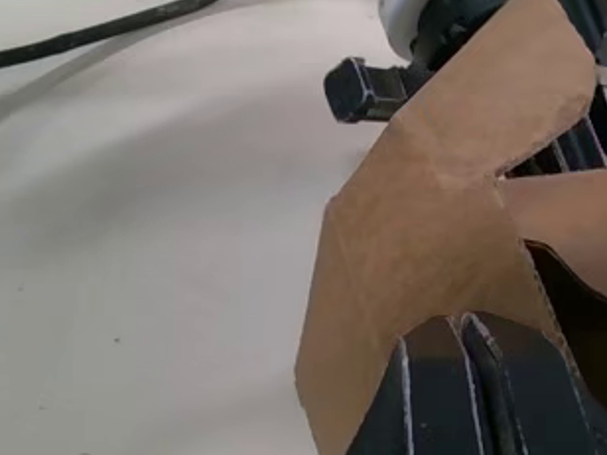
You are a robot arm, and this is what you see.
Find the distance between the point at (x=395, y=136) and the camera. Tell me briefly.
Estimated at 123mm.
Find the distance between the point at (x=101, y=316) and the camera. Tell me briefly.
Estimated at 192mm.
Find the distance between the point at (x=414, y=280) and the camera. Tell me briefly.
Estimated at 112mm.
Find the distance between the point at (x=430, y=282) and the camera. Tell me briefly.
Estimated at 110mm.
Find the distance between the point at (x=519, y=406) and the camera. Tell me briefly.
Estimated at 68mm.
